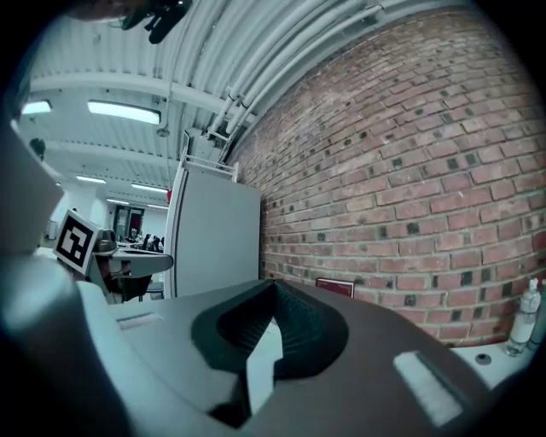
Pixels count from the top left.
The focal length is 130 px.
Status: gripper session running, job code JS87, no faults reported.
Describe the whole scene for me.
This is a wide, fisheye view of an indoor room with a brick wall on the right and a tall pale panel or cabinet in the middle. A dark, ridged object sits in the foreground, with a black-and-white square marker to the left and a bottle at the right edge. Desks and lights can be seen in the background under a white ceiling with pipes.
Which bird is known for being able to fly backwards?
The hummingbird
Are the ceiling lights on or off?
The ceiling lights are on.
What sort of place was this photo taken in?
It was taken indoors in what looks like an open office or workspace.
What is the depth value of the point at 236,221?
The camera is 29.7in from the point at 236,221.
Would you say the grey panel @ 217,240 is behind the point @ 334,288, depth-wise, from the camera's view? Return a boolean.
true
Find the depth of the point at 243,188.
Roughly 32.1in.
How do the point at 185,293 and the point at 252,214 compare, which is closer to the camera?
Should be the point at 185,293.
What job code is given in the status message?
The job code is JS87.
